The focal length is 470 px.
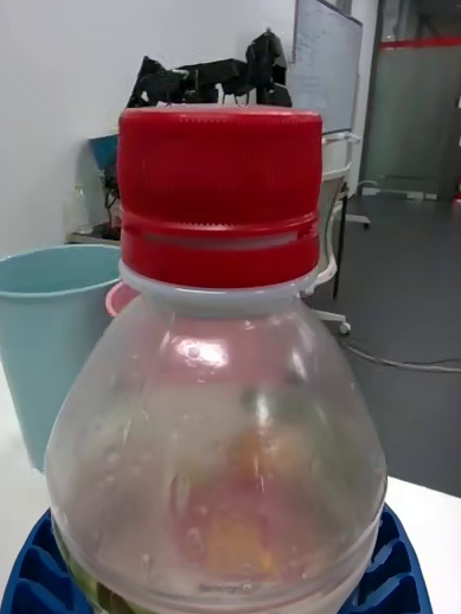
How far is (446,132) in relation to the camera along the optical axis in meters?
5.993

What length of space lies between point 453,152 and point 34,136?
219.51 inches

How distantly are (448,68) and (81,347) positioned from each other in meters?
6.685

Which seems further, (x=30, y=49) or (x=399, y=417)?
(x=399, y=417)

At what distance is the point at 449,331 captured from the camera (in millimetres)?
2733

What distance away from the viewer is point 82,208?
80.30 inches

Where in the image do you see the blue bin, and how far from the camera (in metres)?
(45, 336), 0.418 metres

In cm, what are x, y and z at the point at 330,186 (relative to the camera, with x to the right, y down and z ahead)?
(46.2, -55.8, 223.0)

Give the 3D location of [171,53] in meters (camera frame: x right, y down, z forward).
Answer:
(-0.301, -1.275, 2.409)

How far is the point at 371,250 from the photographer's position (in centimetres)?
426.8

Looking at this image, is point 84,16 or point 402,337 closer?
point 84,16

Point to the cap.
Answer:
[221,194]

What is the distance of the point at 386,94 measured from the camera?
6294mm

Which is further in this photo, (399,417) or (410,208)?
(410,208)

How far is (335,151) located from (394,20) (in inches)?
111.92

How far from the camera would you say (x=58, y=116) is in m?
1.841

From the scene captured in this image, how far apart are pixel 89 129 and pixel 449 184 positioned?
17.489 feet

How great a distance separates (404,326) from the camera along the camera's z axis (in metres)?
2.804

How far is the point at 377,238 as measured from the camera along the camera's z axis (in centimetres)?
460.8
